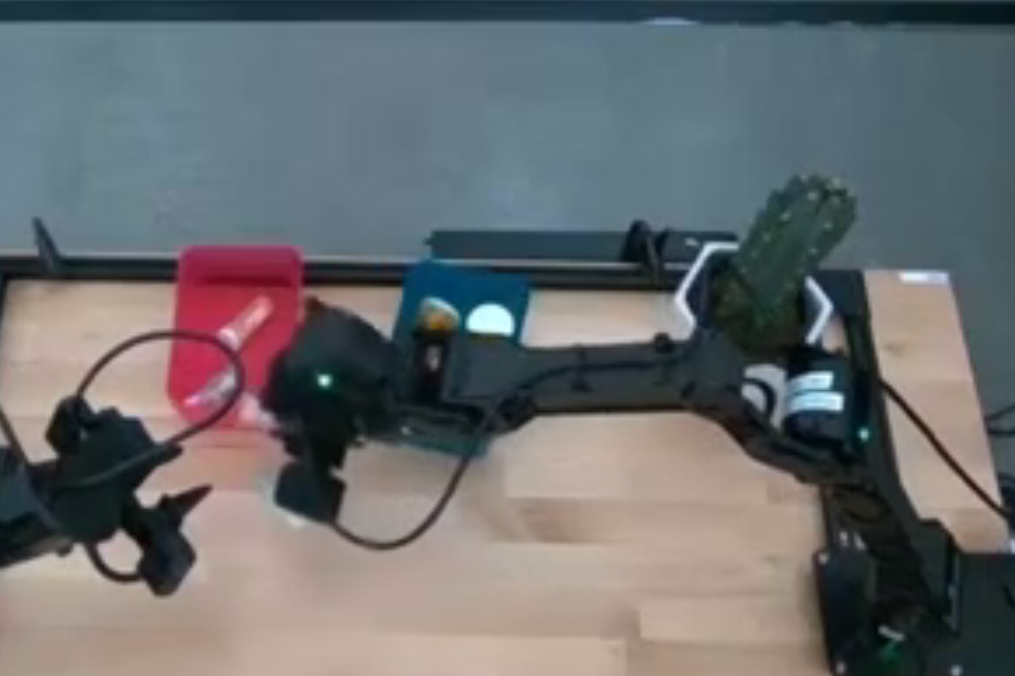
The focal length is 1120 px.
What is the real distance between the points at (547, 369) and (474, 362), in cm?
5.7
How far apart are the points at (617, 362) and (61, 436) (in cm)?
45.7
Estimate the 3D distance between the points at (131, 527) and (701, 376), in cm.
45.7
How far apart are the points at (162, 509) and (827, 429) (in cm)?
50.3
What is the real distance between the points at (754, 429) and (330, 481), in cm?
36.2
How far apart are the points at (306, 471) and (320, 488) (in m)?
0.020
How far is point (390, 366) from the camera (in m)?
0.847
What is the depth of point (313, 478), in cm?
94.3
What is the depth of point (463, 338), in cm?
84.2
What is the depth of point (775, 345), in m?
0.754
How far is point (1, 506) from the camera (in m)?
0.780
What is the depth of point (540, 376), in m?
0.802
